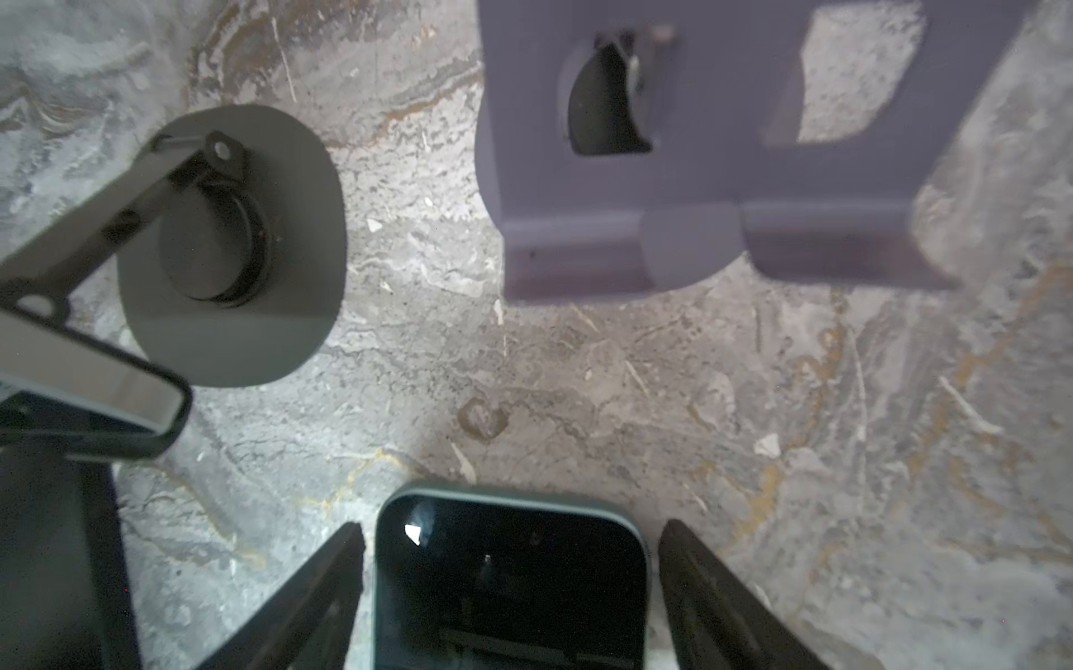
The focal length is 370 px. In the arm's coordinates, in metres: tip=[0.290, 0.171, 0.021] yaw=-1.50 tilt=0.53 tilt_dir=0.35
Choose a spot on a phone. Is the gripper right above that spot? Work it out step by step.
Phone: at (512, 578)
Going straight down, the gripper lands at: (517, 542)
Error right in the picture: about -0.002 m
Error up in the picture: about -0.010 m
Picture right, in the arm's axes = (cos(yaw), sin(yaw)) = (cos(-1.50), sin(-1.50)) = (0.071, -0.997)
Picture up, in the arm's axes = (-sin(yaw), cos(yaw)) = (0.997, 0.071)
Move = error right * picture right + error up * picture up = -0.002 * (0.071, -0.997) + (-0.010) * (0.997, 0.071) = (-0.010, 0.001) m
Goal = tip + move = (0.290, 0.171) + (-0.010, 0.001) = (0.280, 0.172) m
Length of the move = sqrt((-0.010)^2 + 0.001^2) = 0.010 m
Lined up (within 0.02 m)? 0.010 < 0.02, so yes
